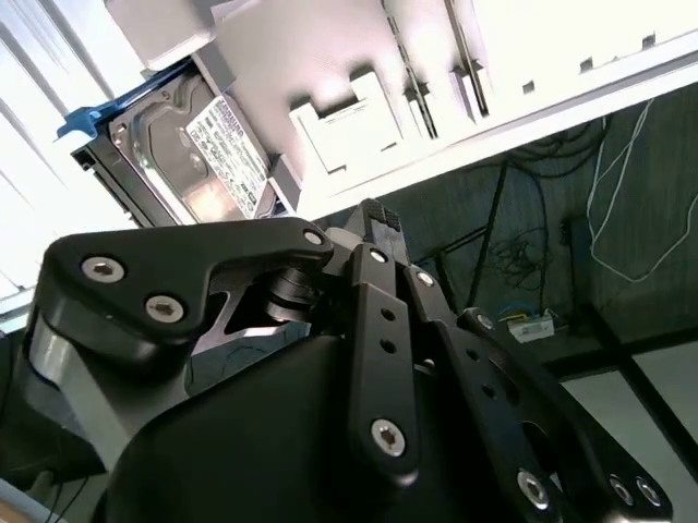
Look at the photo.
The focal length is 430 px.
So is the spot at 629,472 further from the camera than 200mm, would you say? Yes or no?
No.
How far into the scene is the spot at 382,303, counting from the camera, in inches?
Depth: 3.8in.
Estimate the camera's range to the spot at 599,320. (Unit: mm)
Roughly 1457mm.
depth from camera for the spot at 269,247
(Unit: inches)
About 4.0in.
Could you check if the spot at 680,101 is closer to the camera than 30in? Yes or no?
No.
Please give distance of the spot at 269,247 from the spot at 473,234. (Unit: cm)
123.7cm or so.
